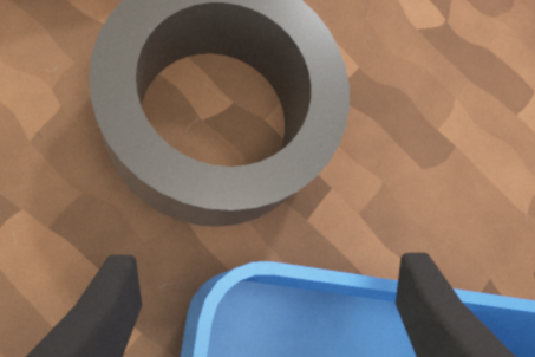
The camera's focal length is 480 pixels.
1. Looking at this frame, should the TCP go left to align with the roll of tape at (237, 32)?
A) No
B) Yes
B) Yes
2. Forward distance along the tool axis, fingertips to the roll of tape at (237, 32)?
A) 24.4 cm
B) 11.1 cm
B) 11.1 cm
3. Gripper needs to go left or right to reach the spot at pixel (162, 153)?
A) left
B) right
A) left
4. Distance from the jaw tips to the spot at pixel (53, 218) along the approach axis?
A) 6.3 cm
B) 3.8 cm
A) 6.3 cm
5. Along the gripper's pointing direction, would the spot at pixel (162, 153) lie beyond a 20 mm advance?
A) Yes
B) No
A) Yes
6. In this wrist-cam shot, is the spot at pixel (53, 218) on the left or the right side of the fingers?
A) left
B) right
A) left
